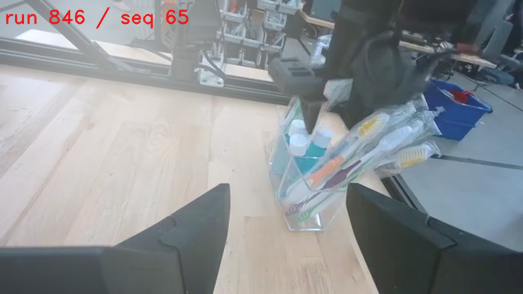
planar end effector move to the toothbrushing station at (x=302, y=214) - 39 millimetres to the right / 138 millimetres down
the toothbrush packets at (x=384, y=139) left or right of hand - right
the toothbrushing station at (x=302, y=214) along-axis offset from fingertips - 185 millimetres
